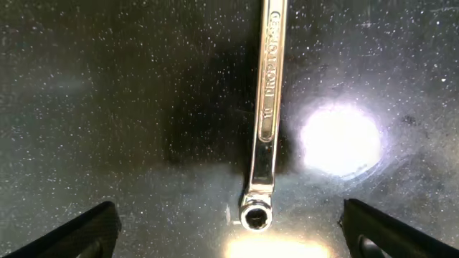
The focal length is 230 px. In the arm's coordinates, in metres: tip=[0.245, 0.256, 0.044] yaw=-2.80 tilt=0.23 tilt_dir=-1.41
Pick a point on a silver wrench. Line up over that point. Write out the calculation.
Silver wrench: at (255, 210)
Where the gripper would land: (226, 179)
Offset right in the picture ≈ 0.016 m
Offset up in the picture ≈ -0.015 m
Picture right, in the arm's axes = (cos(yaw), sin(yaw)) = (cos(-2.80), sin(-2.80)) = (-0.942, -0.335)
Picture up, in the arm's axes = (-sin(yaw), cos(yaw)) = (0.335, -0.942)
Move = offset right * picture right + offset up * picture up = 0.016 * (-0.942, -0.335) + (-0.015) * (0.335, -0.942) = (-0.020, 0.009) m
Target = tip + move = (0.245, 0.256) + (-0.020, 0.009) = (0.225, 0.265) m
Distance to move = sqrt((-0.020)^2 + 0.009^2) = 0.022 m
Lined up before moving (within 0.02 m)? 0.022 >= 0.02, so no
